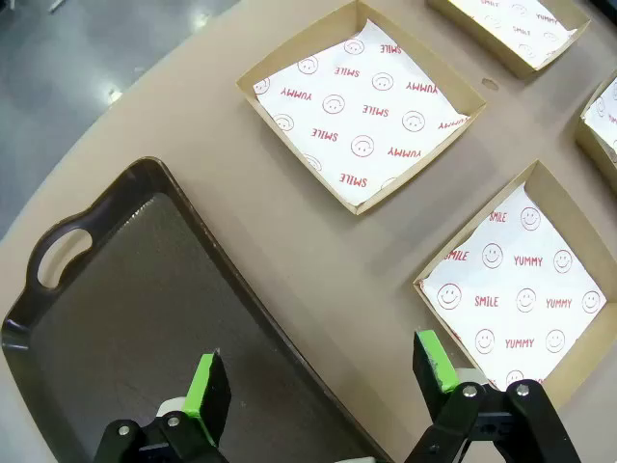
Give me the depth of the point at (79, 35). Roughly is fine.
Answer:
126cm
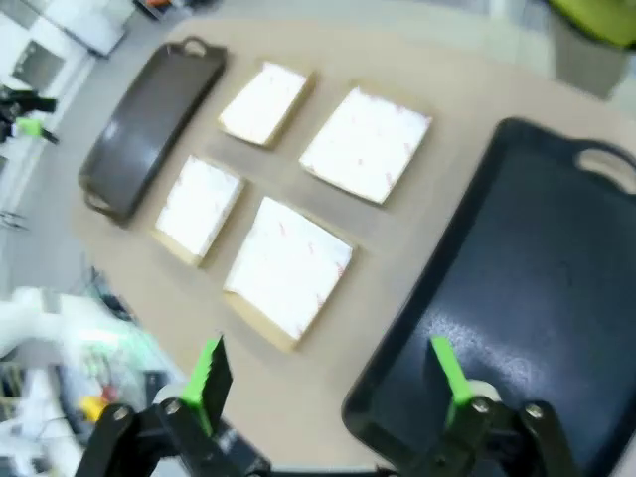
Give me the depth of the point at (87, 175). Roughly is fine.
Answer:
71cm
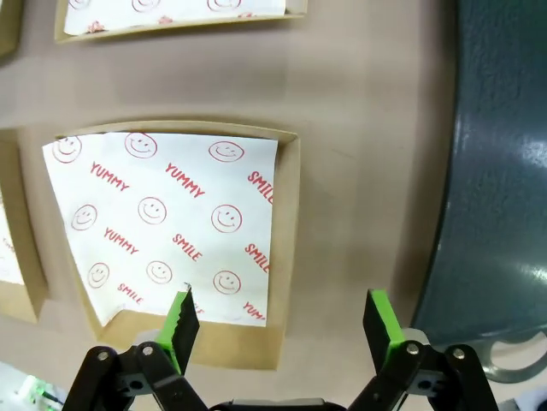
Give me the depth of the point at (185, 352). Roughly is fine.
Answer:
12cm
